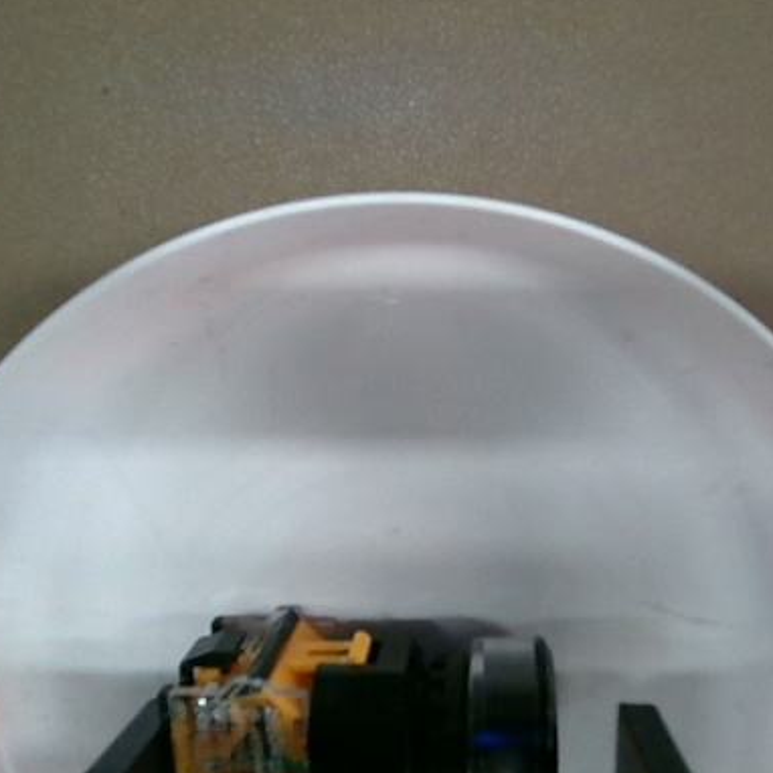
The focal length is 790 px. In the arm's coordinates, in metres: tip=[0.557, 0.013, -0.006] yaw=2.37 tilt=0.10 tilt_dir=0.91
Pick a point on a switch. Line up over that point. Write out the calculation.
Switch: at (349, 753)
Going straight down, the gripper lands at: (410, 727)
Gap right in the picture ~ -0.008 m
Gap up in the picture ~ 0.016 m (measured in the arm's xy plane; from this camera angle, the point appears below the landing spot)
Picture right, in the arm's axes = (cos(yaw), sin(yaw)) = (cos(2.37), sin(2.37)) = (-0.717, 0.697)
Picture up, in the arm's axes = (-sin(yaw), cos(yaw)) = (-0.697, -0.717)
Move = gap right * picture right + gap up * picture up = -0.008 * (-0.717, 0.697) + 0.016 * (-0.697, -0.717) = (-0.005, -0.017) m
Target = tip + move = (0.557, 0.013) + (-0.005, -0.017) = (0.552, -0.004) m
Length of the move = sqrt((-0.005)**2 + (-0.017)**2) = 0.018 m
Lined up before moving (within 0.02 m)? 0.018 < 0.02, so yes
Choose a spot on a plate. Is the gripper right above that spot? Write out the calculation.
Plate: at (415, 401)
Going straight down, the gripper lands at: (410, 727)
Gap right in the picture ~ 0.003 m
Gap up in the picture ~ 0.070 m
Picture right, in the arm's axes = (cos(yaw), sin(yaw)) = (cos(2.37), sin(2.37)) = (-0.717, 0.697)
Picture up, in the arm's axes = (-sin(yaw), cos(yaw)) = (-0.697, -0.717)
Move = gap right * picture right + gap up * picture up = 0.003 * (-0.717, 0.697) + 0.070 * (-0.697, -0.717) = (-0.051, -0.048) m
Target = tip + move = (0.557, 0.013) + (-0.051, -0.048) = (0.506, -0.035) m
Length of the move = sqrt((-0.051)**2 + (-0.048)**2) = 0.070 m
Lined up (within 0.02 m)? 0.070 >= 0.02, so no
